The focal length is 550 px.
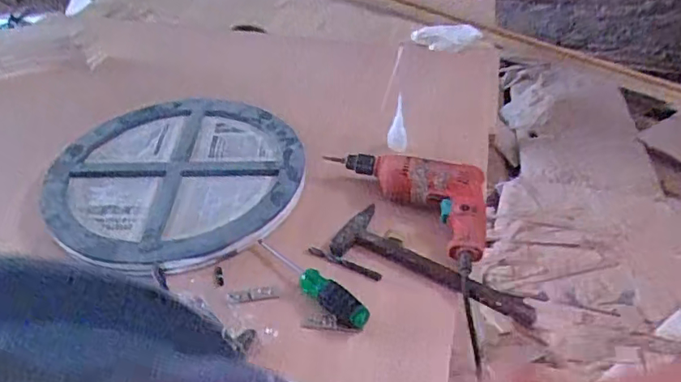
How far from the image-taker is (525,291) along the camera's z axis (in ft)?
5.662

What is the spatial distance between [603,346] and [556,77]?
54.21 inches

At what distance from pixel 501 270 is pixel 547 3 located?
1312 millimetres

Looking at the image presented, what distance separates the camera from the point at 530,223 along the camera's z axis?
1.963 m

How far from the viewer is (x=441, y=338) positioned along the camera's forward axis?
715 mm

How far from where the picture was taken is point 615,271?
178.2cm

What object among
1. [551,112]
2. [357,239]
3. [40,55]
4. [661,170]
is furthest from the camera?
[551,112]

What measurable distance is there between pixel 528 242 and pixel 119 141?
55.56 inches

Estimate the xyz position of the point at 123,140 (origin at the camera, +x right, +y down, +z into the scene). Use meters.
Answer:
(-0.383, -0.090, 0.975)

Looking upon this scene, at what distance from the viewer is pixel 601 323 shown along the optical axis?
1651mm

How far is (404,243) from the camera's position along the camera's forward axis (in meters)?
0.778

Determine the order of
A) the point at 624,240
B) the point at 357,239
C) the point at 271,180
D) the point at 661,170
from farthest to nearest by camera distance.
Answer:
the point at 661,170 → the point at 624,240 → the point at 271,180 → the point at 357,239

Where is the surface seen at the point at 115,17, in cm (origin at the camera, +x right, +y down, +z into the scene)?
(-61.9, -47.8, 151.7)

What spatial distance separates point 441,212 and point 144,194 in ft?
1.491

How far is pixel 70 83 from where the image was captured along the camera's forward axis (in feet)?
4.174

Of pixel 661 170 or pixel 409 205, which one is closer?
pixel 409 205

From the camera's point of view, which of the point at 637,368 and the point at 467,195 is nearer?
the point at 467,195

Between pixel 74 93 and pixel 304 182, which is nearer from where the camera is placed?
pixel 304 182

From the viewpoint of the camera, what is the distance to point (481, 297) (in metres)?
0.712

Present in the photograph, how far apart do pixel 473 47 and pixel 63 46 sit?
98.2 centimetres

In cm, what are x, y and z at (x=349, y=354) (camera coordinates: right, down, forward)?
(1.1, 20.5, 69.3)

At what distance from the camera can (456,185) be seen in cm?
79.6

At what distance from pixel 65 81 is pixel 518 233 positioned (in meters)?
1.475
